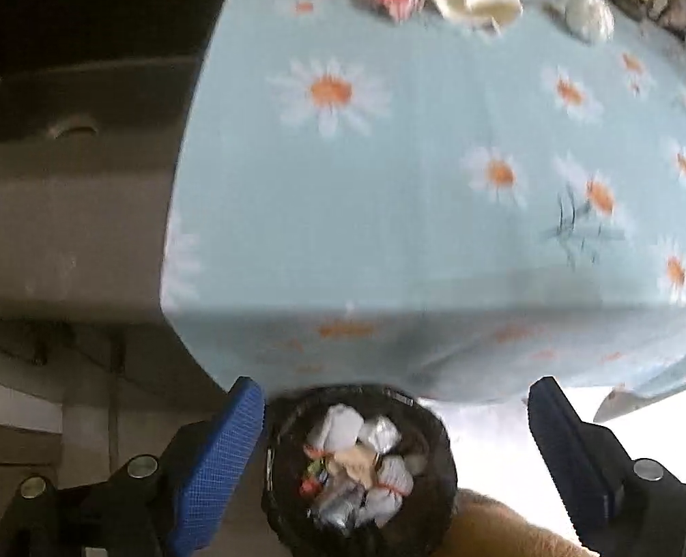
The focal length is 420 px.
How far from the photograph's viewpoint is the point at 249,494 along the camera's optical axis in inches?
33.54

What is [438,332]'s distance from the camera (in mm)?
207

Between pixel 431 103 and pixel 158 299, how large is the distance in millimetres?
176

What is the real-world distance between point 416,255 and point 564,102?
0.184 m

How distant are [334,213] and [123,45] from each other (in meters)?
0.436

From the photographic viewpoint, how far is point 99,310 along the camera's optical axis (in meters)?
0.155

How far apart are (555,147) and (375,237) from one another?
0.464 feet

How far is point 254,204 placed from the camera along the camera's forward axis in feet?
0.582

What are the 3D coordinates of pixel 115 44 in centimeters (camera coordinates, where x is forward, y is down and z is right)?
(40.5, -28.0, -28.9)

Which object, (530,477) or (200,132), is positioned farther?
(530,477)

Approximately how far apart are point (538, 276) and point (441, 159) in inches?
3.04

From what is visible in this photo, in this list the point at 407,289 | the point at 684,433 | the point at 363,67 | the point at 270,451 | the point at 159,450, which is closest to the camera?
the point at 407,289

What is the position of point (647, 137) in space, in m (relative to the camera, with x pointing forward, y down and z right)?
(0.263, -0.117, 0.243)

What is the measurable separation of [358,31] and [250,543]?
97.6 cm

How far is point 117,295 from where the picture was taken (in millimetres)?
155

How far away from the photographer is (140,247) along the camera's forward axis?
0.163m

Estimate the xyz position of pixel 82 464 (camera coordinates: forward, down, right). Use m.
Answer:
(0.797, 0.435, -0.639)

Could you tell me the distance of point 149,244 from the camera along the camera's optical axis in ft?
0.538

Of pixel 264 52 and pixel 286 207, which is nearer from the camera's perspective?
pixel 286 207

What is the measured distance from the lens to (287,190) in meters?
0.183

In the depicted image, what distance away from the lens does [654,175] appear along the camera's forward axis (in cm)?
24.5

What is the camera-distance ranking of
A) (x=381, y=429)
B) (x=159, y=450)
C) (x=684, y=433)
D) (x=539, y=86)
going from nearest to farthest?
(x=539, y=86) < (x=381, y=429) < (x=159, y=450) < (x=684, y=433)

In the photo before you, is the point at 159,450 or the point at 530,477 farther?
the point at 530,477
